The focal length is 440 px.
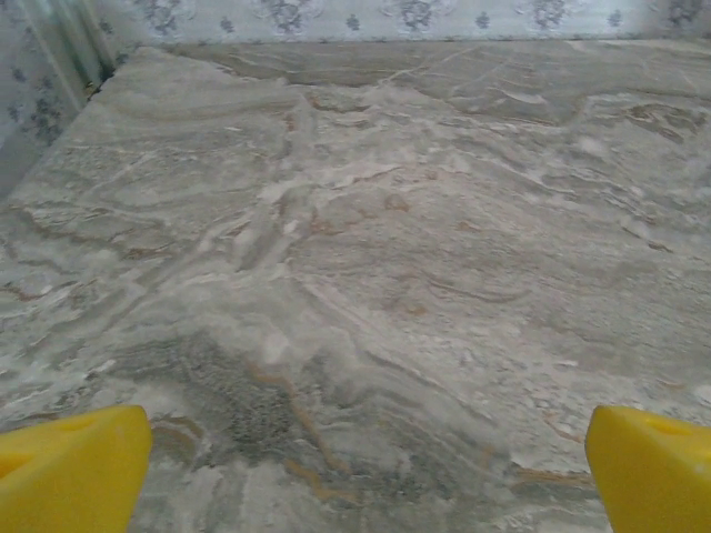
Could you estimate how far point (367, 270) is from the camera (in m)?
0.219

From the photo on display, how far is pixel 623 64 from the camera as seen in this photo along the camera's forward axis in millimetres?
358

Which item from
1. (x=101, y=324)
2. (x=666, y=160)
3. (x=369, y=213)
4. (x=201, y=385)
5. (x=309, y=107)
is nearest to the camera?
(x=201, y=385)

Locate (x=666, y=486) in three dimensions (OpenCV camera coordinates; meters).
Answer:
(0.053, 0.038, 0.075)

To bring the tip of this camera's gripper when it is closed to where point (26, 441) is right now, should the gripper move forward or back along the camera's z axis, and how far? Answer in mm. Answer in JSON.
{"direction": "back", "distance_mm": 22}

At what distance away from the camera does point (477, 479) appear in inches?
6.05

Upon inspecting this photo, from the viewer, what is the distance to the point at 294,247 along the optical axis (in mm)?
231

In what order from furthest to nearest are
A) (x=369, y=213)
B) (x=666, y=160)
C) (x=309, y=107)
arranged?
1. (x=309, y=107)
2. (x=666, y=160)
3. (x=369, y=213)

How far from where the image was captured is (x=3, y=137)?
342 millimetres

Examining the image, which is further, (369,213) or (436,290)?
(369,213)

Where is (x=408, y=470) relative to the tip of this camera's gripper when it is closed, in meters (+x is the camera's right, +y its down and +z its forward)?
(0.016, 0.038, 0.063)

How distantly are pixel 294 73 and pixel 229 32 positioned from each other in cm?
9.8

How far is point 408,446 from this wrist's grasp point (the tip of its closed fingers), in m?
0.077

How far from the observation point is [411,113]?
1.031 ft

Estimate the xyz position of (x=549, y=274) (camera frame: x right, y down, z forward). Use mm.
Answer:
(93, 4, 214)

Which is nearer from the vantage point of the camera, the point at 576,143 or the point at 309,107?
the point at 576,143

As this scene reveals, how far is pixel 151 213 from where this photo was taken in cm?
25.2

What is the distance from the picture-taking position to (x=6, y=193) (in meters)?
0.330

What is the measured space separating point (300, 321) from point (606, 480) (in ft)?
0.448

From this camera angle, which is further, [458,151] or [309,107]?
[309,107]

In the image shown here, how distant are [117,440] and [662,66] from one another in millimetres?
448

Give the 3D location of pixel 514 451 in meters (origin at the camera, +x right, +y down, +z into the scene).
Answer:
(0.057, 0.068, 0.159)

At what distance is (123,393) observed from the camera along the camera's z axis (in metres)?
0.178

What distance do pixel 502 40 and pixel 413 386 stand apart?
358mm

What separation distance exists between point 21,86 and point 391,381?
399 mm

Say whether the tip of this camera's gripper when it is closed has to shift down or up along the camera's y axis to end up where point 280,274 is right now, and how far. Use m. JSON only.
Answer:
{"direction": "up", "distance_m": 0.031}

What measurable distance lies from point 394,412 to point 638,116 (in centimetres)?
28.1
